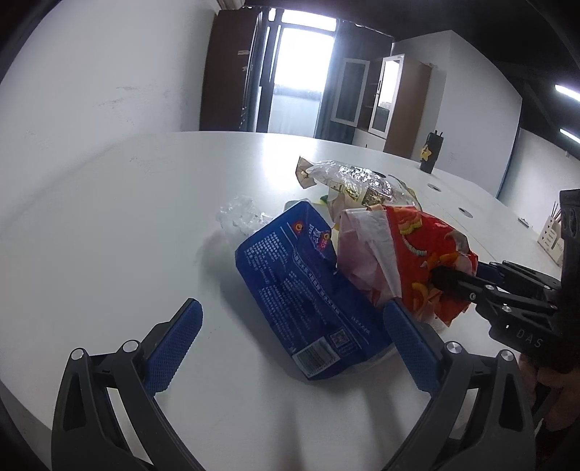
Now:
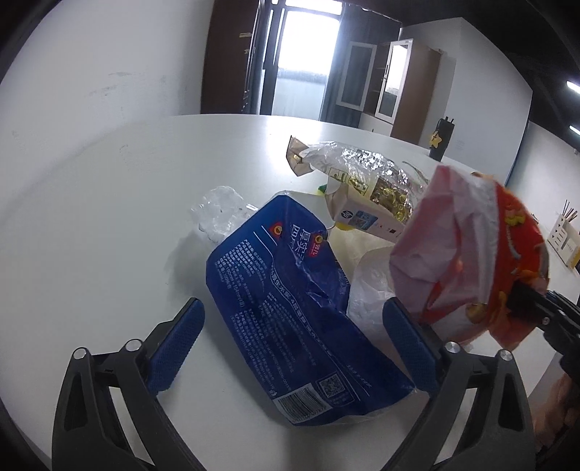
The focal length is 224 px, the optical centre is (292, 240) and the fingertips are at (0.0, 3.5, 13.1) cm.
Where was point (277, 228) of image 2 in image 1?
[298, 225]
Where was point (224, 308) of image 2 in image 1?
[252, 285]
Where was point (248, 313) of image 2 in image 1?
[272, 287]
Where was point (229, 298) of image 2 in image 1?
[256, 277]
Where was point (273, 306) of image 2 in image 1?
[292, 283]
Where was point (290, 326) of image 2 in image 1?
[306, 296]
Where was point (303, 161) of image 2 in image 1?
[309, 176]
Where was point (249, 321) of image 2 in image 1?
[274, 293]
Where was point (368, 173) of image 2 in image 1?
[359, 184]
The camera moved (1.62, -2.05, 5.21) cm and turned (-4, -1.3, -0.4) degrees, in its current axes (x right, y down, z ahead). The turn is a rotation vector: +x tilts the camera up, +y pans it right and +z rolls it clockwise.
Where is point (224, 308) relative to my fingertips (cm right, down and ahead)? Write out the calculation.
Same point in image 1: (252, 285)
Lens distortion: too large to triangulate
Depth ≈ 14.7 cm
Right of the camera ≈ -4.8 cm
Down from the camera ≈ 4.8 cm
From the fingertips = (right, down, depth) - fingertips = (-4.8, 4.8, 14.7) - (0.0, 3.5, 13.1) = (-4.8, 1.3, 1.6) cm
If I closed now, would that point be between the fingertips? maybe
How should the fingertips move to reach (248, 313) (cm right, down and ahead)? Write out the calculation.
Same point in image 1: (272, 287)
Lens distortion: too large to triangulate
Depth ≈ 14.1 cm
Right of the camera ≈ -2.9 cm
Down from the camera ≈ 4.8 cm
From the fingertips = (right, down, depth) - fingertips = (-2.9, 4.8, 14.1) - (0.0, 3.5, 13.1) = (-2.9, 1.3, 1.0) cm
If I closed now, would that point be between the fingertips? maybe
